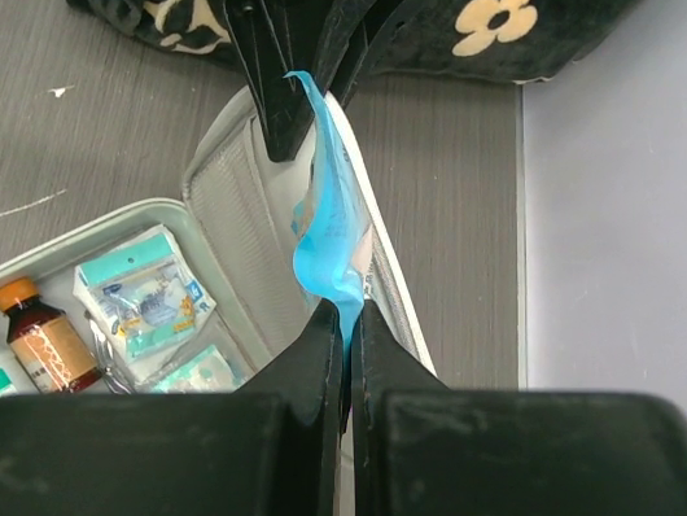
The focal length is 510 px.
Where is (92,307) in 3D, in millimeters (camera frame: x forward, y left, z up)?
(433, 211, -42)

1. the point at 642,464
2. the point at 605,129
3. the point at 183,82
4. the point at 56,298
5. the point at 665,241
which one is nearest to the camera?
the point at 642,464

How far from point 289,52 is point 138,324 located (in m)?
0.29

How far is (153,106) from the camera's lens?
0.52 meters

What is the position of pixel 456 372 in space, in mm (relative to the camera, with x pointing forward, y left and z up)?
(640, -143, -144)

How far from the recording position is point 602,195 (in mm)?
664

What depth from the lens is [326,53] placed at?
0.715 feet

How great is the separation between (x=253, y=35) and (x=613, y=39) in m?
0.65

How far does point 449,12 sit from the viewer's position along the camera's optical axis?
49.9cm

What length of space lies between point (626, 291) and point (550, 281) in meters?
0.12

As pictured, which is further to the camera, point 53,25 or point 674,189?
point 674,189

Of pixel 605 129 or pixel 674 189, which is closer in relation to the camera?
pixel 674 189

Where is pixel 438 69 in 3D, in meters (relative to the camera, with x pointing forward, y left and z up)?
(0.625, -0.119, 0.235)

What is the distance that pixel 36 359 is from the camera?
0.39m

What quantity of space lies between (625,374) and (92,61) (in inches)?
26.42

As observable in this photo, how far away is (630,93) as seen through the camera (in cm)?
65.3

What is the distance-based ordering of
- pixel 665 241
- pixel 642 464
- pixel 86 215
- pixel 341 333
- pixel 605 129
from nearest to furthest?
pixel 642 464 → pixel 341 333 → pixel 86 215 → pixel 665 241 → pixel 605 129

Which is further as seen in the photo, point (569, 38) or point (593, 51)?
point (593, 51)

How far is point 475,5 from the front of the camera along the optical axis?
50.0 centimetres

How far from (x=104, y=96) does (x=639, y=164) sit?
62.1 cm

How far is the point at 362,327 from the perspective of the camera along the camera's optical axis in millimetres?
117

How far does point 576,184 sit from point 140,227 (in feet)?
1.86

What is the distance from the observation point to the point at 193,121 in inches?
21.15
